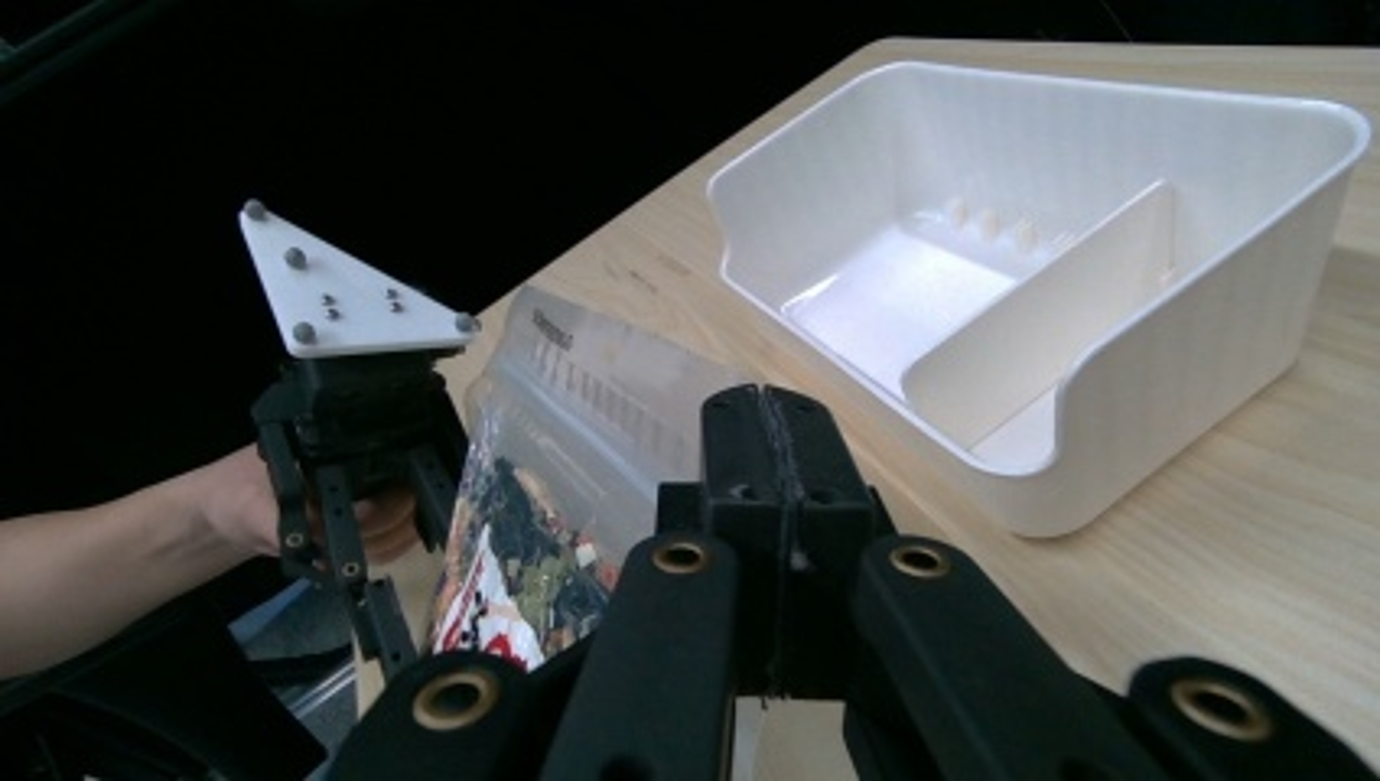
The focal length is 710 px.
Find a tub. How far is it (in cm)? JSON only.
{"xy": [1235, 245], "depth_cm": 18.9}
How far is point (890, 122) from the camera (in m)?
0.386
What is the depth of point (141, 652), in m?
0.450
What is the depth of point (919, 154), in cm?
39.1
